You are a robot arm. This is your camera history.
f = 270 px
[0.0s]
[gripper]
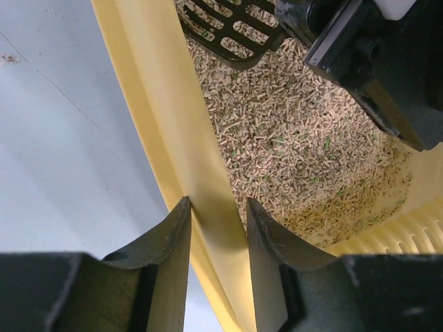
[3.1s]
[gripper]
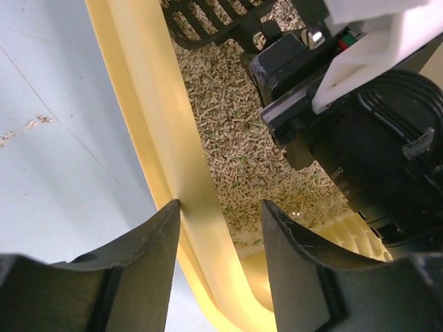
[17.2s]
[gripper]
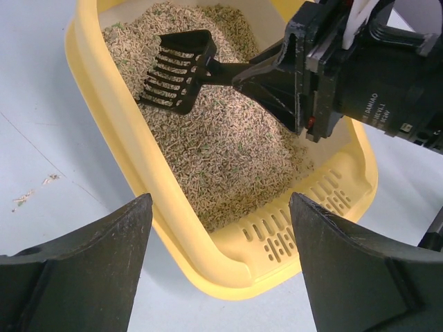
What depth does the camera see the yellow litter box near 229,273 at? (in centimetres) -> 25.0 centimetres
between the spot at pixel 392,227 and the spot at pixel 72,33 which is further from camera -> the spot at pixel 392,227
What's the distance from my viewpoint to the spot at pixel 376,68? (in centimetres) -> 14.8 centimetres
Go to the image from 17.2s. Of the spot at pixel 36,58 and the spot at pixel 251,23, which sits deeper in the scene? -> the spot at pixel 251,23
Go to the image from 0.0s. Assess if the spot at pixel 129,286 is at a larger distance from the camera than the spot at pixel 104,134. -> no
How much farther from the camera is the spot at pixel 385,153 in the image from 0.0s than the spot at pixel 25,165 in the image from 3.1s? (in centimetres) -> 4.0 centimetres
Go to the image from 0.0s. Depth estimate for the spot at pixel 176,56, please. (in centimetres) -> 11.0 centimetres
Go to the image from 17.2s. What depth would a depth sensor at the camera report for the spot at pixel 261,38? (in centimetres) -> 40.3 centimetres
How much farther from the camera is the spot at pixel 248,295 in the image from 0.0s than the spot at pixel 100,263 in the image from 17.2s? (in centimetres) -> 6.9 centimetres
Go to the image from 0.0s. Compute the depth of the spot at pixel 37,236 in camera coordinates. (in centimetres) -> 22.9 centimetres
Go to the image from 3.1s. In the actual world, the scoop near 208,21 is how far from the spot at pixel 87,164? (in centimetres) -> 16.1 centimetres
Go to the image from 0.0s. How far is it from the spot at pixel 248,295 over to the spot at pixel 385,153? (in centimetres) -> 20.9 centimetres
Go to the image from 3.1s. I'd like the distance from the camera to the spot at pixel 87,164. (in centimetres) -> 24.1 centimetres
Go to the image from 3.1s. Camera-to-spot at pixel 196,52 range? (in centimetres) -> 23.8 centimetres
